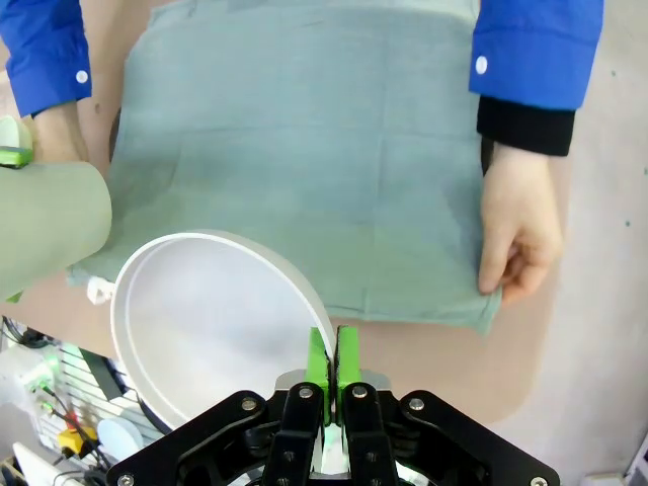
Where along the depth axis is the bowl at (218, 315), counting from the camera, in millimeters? About 186mm.
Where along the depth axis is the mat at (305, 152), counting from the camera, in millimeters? About 363mm.
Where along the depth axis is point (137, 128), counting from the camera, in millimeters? About 385mm.
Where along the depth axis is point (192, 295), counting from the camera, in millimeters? About 182mm.
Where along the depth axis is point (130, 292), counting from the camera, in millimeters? About 173mm.
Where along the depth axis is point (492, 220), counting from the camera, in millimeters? About 282mm.
